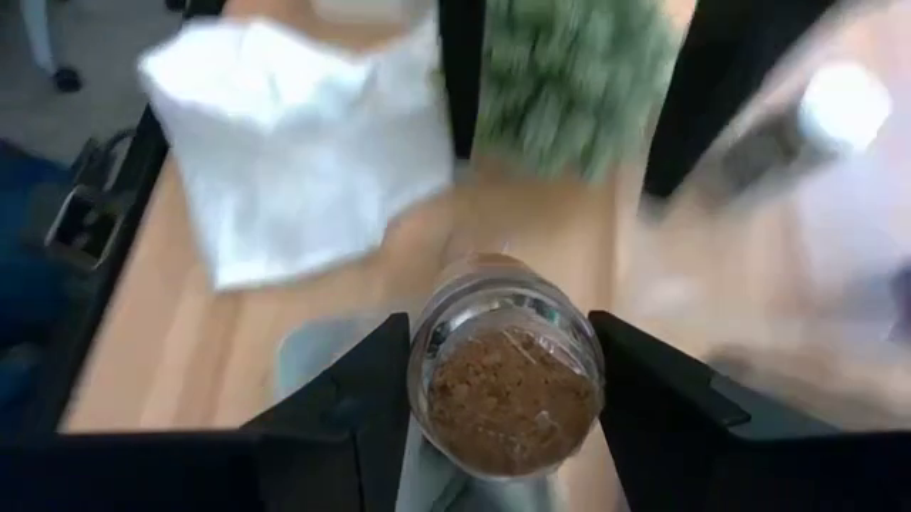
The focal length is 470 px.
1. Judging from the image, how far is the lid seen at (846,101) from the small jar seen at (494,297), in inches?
11.6
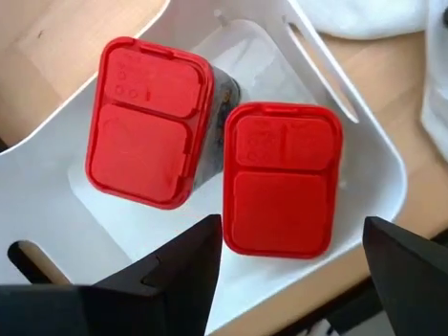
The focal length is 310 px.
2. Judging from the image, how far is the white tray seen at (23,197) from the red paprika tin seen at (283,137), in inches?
7.0
